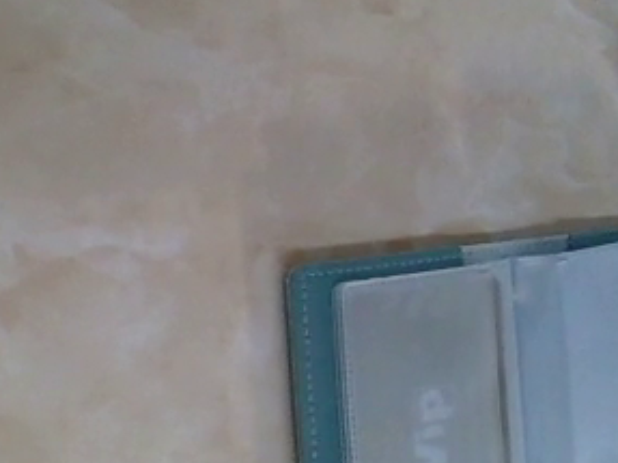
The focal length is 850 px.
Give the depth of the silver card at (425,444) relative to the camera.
Depth: 0.242 m.
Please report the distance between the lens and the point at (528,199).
0.277 m or so.
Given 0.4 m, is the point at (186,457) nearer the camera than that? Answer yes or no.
Yes.
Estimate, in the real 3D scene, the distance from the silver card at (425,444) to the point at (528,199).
I get 0.085 m.
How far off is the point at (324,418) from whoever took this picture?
Roughly 0.226 m.
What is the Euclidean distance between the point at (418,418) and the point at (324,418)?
approx 0.030 m
